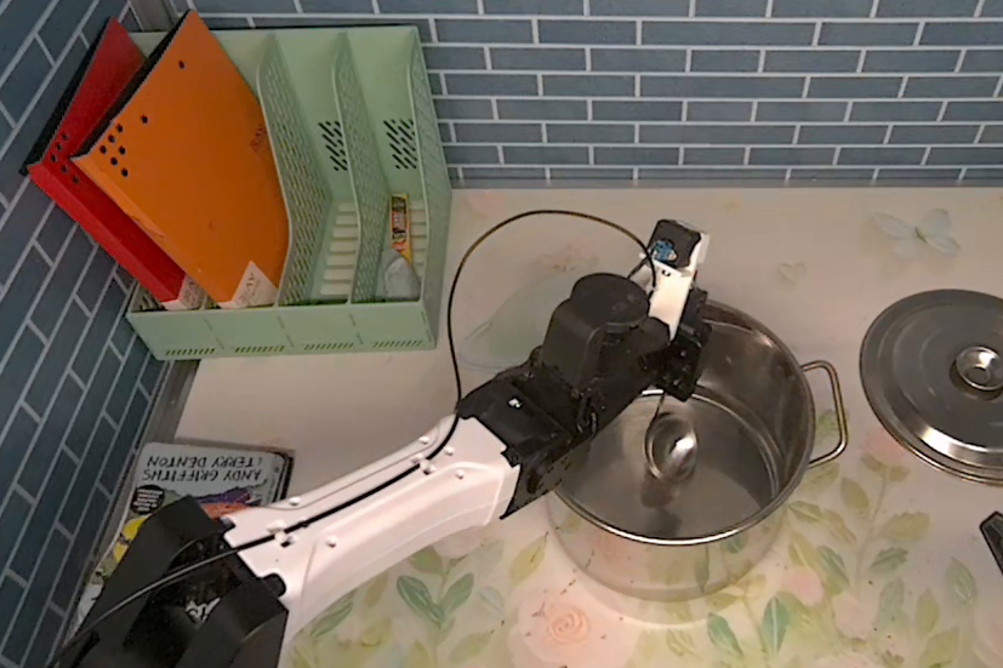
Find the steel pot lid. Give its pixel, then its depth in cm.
(978, 387), 100.8 cm
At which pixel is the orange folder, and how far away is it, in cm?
(192, 153), 102.6 cm
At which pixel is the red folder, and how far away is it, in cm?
(52, 166), 84.0 cm
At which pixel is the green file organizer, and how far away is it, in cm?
(358, 135), 111.4 cm
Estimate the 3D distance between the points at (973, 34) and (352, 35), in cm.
73.6
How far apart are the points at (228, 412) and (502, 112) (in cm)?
49.4
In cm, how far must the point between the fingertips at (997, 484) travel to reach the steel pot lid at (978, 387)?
48.3
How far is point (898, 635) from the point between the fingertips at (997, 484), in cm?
37.6
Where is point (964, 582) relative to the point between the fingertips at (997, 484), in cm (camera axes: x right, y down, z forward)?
10.4, 18.1, 33.3
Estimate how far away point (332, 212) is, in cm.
119.3
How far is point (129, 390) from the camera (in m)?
1.009
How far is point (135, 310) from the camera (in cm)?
99.5
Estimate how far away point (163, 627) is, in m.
0.467
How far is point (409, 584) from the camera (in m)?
0.879
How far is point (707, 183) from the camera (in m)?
1.268
